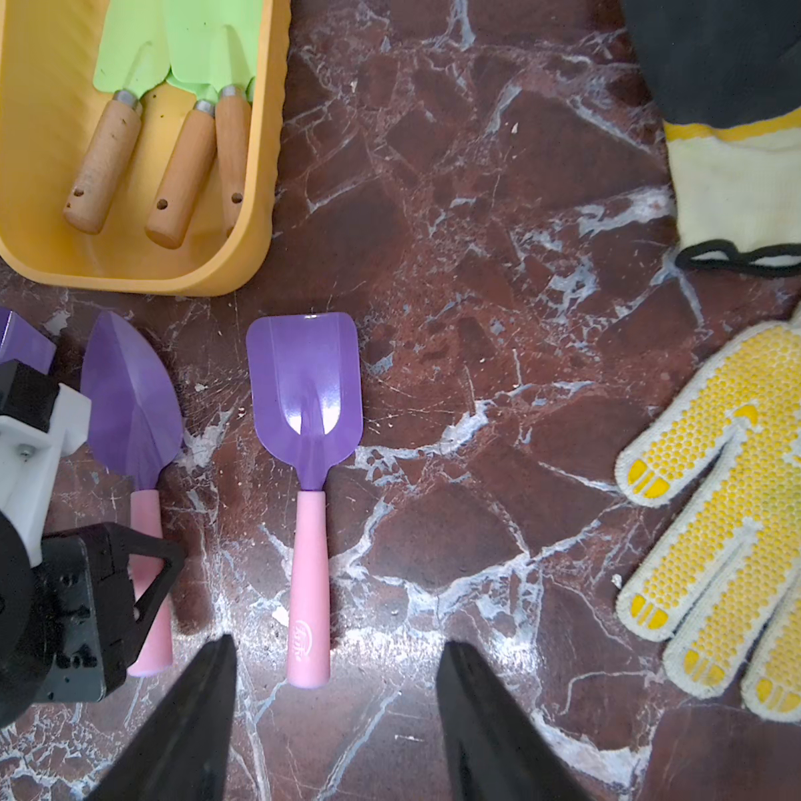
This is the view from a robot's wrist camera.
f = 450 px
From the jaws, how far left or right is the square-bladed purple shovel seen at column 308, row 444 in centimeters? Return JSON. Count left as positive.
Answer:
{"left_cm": 1.9}
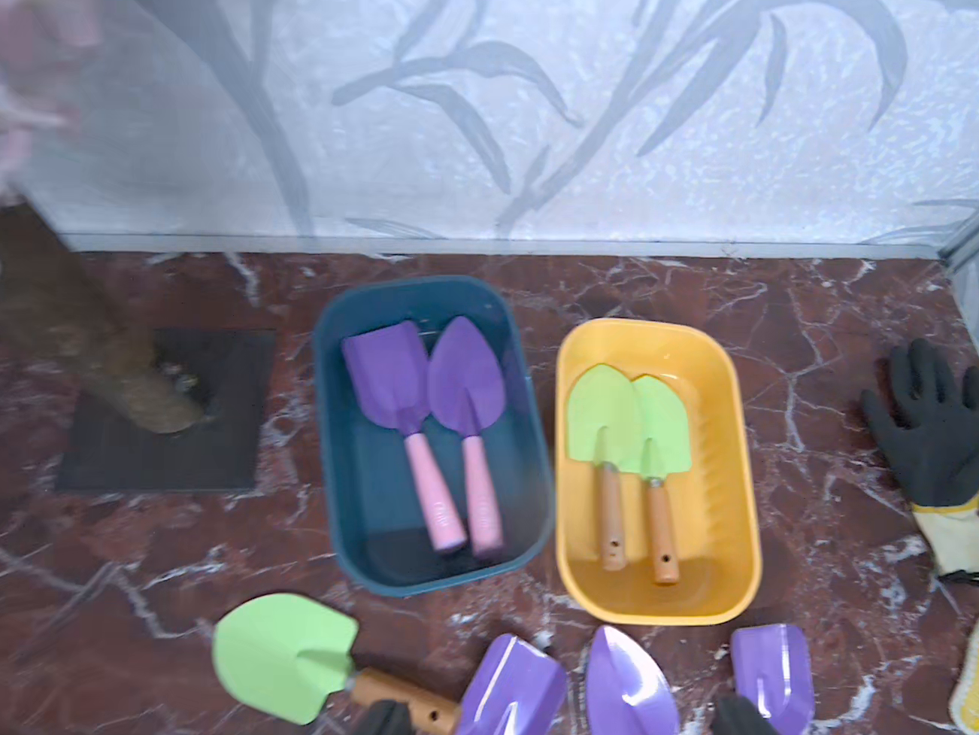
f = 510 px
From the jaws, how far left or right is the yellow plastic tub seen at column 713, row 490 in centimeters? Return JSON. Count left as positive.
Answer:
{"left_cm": -14.6}
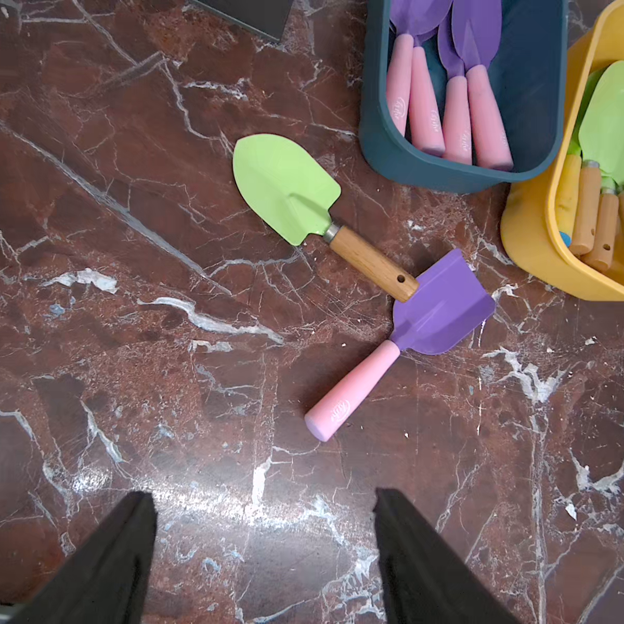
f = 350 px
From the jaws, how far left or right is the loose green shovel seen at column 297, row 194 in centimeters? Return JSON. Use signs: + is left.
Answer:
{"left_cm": -3.2}
